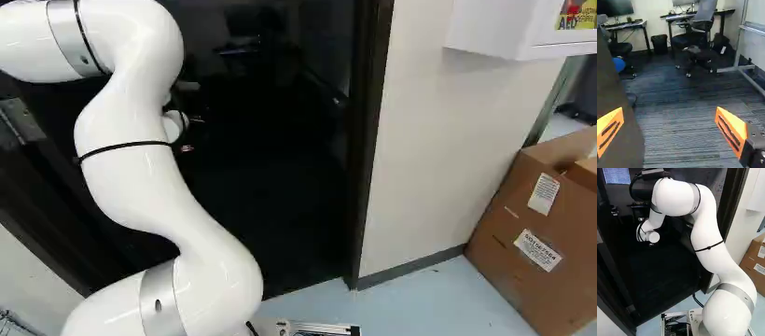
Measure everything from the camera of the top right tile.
what is distance of the black bin at 659,44 to the camera
(in centimeters) Format: JSON Answer: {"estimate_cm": 269}
how far behind the office chair at 703,6, depth-wise, is the spot at 639,6 (centimeters)? Format: JSON Answer: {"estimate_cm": 72}
Estimate the camera's range to the spot at 738,44. (in centimeters) Format: JSON Answer: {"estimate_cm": 165}
Which one's further back, the spot at 650,40 or the spot at 664,94? Format: JSON Answer: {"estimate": "spot at 650,40"}
Give the depth of the spot at 757,13 relative to the camera. (in centimeters) Format: JSON Answer: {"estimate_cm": 129}
In the actual world, the office chair at 703,6 is how far from the spot at 650,40 (centimeters)? Format: JSON Answer: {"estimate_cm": 156}
What depth would a depth sensor at the camera report for the spot at 643,117 (centimeters)? Format: JSON Answer: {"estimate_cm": 128}
